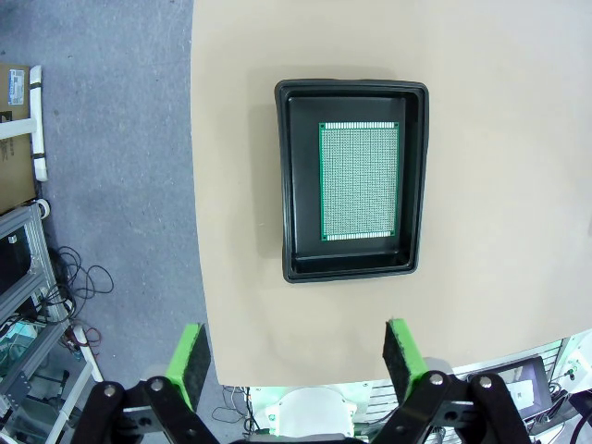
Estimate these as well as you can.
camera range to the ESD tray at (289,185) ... 11.5 inches
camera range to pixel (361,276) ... 13.1 inches
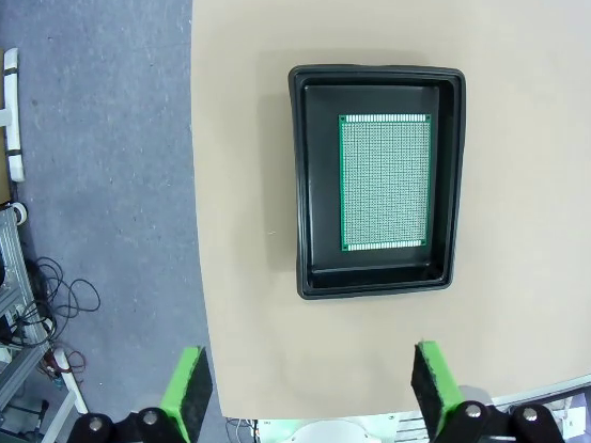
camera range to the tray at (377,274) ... 13.3 inches
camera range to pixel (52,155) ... 45.1 inches
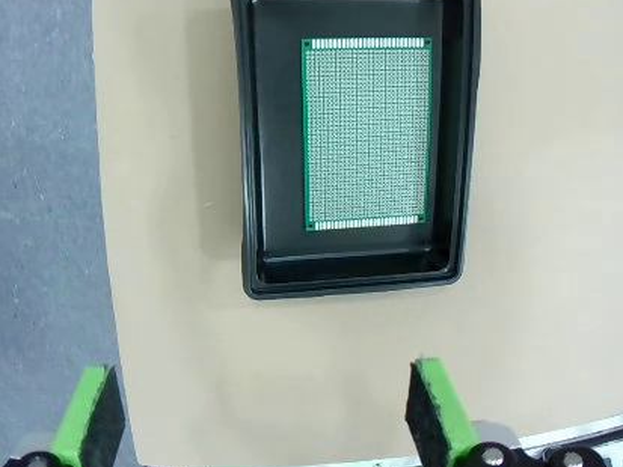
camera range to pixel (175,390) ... 15.1 inches
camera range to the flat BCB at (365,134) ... 12.8 inches
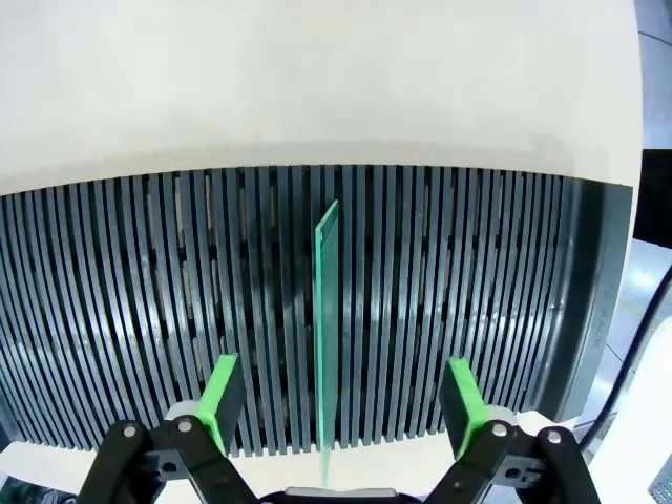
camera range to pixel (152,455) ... 3.3 inches
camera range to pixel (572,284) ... 8.7 inches
